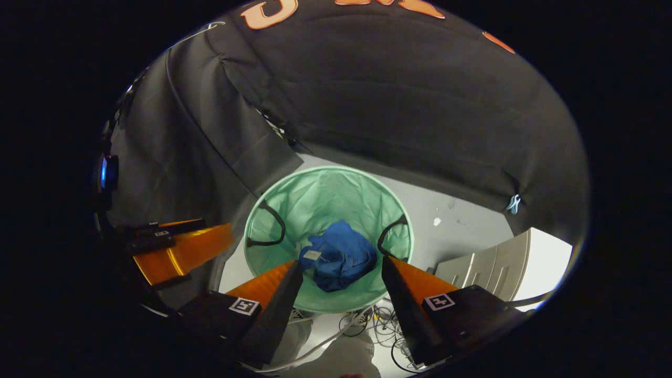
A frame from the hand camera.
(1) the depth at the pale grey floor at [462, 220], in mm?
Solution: 718
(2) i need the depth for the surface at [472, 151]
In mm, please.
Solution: 532
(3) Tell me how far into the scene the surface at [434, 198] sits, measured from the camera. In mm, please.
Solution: 809
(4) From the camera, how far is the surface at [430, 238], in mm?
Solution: 698
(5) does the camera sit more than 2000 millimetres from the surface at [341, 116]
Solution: No
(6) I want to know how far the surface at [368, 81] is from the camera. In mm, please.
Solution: 474
